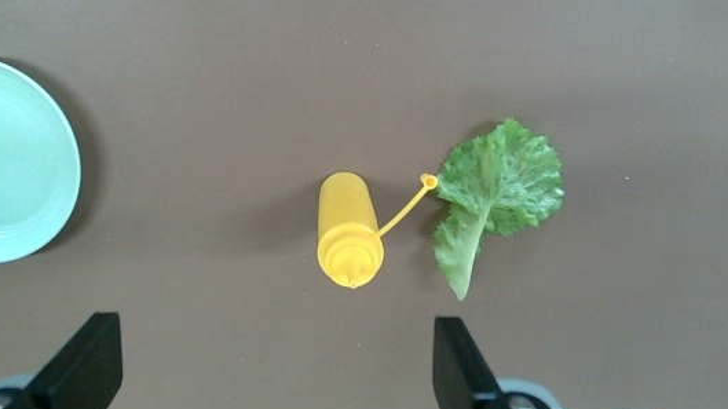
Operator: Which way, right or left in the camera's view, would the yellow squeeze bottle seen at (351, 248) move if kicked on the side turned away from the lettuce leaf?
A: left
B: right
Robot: B
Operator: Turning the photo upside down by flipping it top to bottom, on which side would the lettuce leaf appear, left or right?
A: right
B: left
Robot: A
